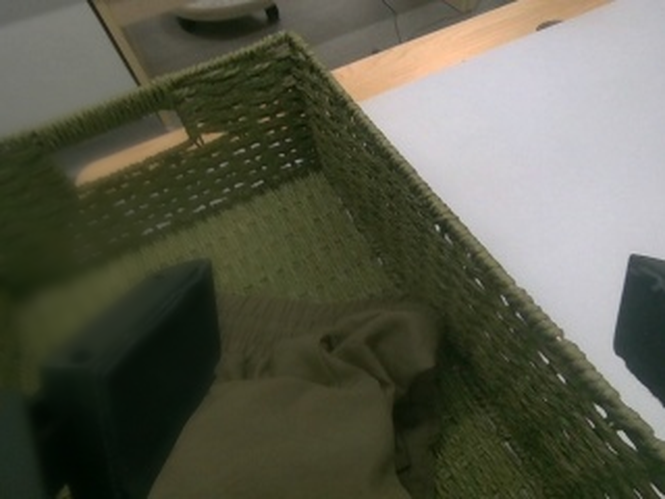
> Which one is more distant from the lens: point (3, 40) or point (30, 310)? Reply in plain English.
Between point (3, 40) and point (30, 310), the one lying at greater depth is point (3, 40).
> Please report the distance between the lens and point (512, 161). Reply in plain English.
The z-distance from the camera to point (512, 161) is 36.9 cm.
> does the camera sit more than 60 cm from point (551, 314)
No.
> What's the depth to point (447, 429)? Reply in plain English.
Measured from the camera, point (447, 429) is 25.0 cm away.
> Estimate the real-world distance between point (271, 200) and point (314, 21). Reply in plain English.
The 3D distance between point (271, 200) and point (314, 21) comes to 161.1 cm.
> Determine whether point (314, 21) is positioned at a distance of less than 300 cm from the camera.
Yes.
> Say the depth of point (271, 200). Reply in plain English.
From the lens, point (271, 200) is about 37.5 cm away.
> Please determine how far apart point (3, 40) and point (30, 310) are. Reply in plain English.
The Euclidean distance from point (3, 40) to point (30, 310) measures 110.5 cm.
